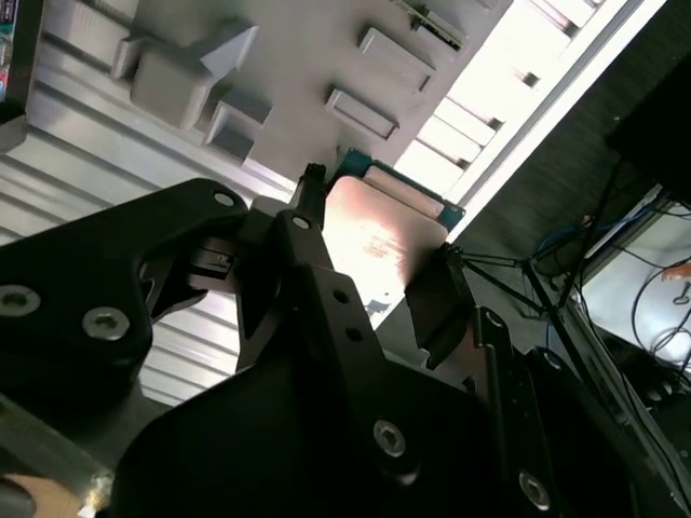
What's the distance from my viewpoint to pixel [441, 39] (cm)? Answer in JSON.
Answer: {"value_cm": 27.9}
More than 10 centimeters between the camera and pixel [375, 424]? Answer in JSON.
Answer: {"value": false}
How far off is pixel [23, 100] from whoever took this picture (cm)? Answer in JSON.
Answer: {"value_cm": 32.0}
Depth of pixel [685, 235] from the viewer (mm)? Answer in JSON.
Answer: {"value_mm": 1204}
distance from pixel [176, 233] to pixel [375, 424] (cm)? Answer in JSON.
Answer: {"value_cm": 5.4}
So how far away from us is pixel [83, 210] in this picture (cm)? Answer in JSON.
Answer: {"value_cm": 39.3}
